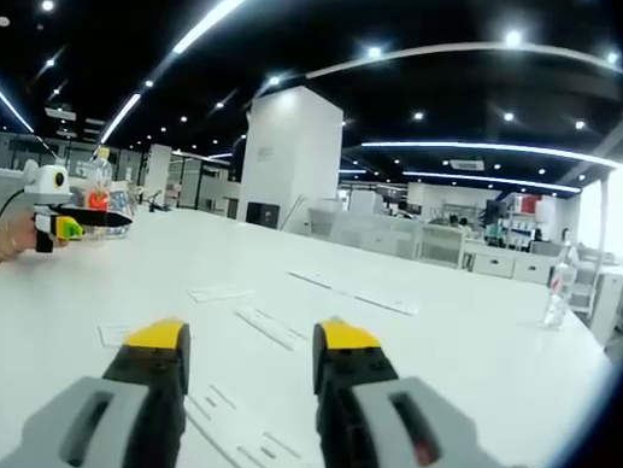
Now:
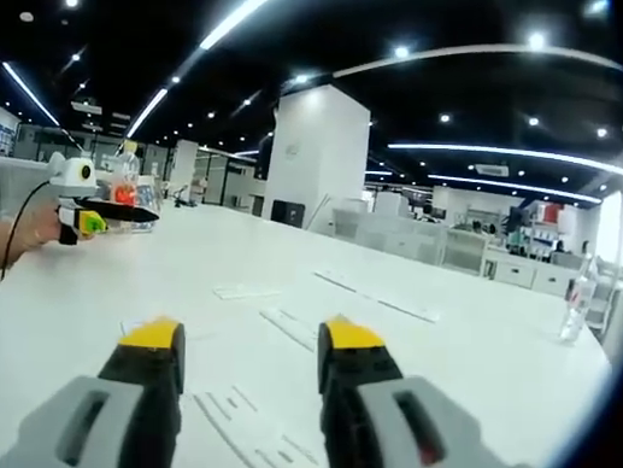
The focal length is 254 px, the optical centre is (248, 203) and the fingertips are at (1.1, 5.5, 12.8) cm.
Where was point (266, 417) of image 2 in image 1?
[246, 414]
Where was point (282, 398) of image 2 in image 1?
[261, 396]
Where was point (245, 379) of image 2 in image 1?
[223, 378]
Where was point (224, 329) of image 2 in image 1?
[201, 331]
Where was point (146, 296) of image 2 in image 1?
[123, 300]
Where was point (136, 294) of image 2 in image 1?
[113, 300]
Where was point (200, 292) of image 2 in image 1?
[176, 295]
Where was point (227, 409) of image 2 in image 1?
[206, 408]
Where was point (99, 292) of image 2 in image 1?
[76, 298]
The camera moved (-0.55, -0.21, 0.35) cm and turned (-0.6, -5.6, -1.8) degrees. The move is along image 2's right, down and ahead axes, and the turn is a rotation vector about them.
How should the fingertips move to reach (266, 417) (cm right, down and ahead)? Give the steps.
Same point in image 1: (246, 414)
Lens distortion: too large to triangulate
Estimated depth ~ 13.6 cm
Right of the camera ~ 1.3 cm
Down from the camera ~ 15.5 cm
Offset = (right, down, depth) - fingertips = (1.3, 15.5, 13.6) - (1.1, 5.5, 12.8) = (0.2, 10.0, 0.8) cm
Between the fingers? no
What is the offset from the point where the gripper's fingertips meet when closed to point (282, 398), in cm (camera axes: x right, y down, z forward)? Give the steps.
Same point in image 1: (261, 396)
Lens distortion: too large to triangulate
Estimated depth ~ 15.9 cm
Right of the camera ~ 2.8 cm
Down from the camera ~ 15.7 cm
Offset = (right, down, depth) - fingertips = (2.8, 15.7, 15.9) - (1.1, 5.5, 12.8) = (1.7, 10.2, 3.1) cm
Between the fingers? no
